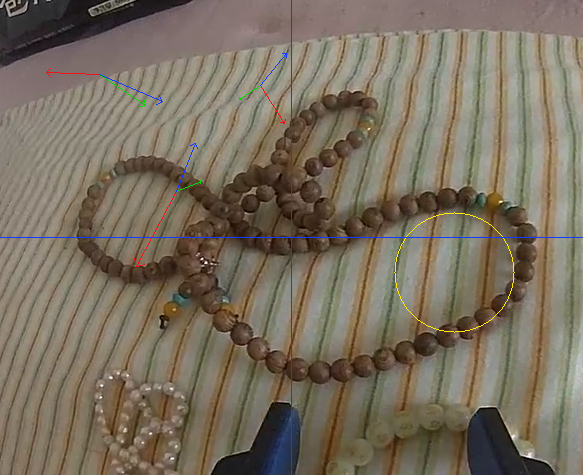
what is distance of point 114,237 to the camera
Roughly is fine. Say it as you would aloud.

one hundred ninety-four millimetres

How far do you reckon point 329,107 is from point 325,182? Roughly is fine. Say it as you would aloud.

forty-one millimetres

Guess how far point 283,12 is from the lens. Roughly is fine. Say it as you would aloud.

two hundred sixty-five millimetres

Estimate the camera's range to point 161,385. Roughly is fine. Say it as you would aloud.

one hundred forty-nine millimetres

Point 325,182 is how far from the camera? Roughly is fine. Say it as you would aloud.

one hundred seventy-three millimetres

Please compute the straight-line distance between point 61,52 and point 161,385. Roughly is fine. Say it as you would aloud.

three hundred ten millimetres

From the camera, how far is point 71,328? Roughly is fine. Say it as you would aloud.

one hundred seventy-five millimetres

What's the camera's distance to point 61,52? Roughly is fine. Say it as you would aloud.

three hundred thirty-seven millimetres

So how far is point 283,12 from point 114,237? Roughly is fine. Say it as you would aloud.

one hundred sixty-five millimetres

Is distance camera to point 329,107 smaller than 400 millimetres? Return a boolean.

true

